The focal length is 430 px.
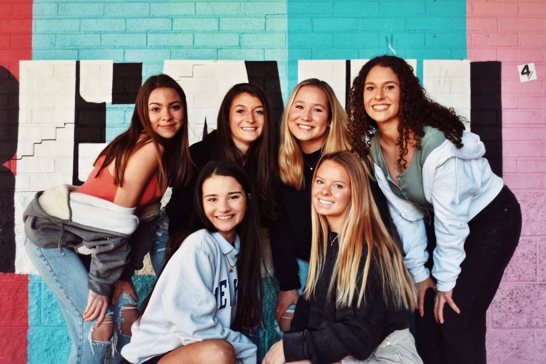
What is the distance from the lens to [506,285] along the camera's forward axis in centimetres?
325

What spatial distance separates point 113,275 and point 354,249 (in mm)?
1374

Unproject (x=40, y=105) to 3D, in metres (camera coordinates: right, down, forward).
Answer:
(-1.78, -0.59, 3.30)

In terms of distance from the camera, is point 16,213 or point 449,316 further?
point 16,213

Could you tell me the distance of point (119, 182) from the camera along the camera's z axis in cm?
235

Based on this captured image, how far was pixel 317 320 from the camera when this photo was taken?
2.16 metres

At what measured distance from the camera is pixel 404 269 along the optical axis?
7.16ft

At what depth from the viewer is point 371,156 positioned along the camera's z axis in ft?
8.26

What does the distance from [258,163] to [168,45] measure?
4.27 feet

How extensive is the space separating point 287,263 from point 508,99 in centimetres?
211

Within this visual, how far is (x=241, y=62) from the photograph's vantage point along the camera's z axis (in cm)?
326

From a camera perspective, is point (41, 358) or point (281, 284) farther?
point (41, 358)

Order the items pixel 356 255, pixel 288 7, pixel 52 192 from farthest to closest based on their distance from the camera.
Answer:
pixel 288 7, pixel 52 192, pixel 356 255

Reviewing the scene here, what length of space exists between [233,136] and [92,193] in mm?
889

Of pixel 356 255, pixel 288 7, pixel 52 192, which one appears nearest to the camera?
pixel 356 255

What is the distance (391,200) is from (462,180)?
430mm

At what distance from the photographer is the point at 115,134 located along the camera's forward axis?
10.9ft

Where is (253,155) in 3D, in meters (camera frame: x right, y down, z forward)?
(-0.12, -0.17, 2.71)

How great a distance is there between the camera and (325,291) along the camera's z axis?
7.07 feet

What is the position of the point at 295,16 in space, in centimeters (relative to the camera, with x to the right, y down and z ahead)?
(17, -125, 325)

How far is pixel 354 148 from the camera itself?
8.22 feet

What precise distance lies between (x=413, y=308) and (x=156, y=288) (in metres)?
1.30

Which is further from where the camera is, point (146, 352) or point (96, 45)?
point (96, 45)
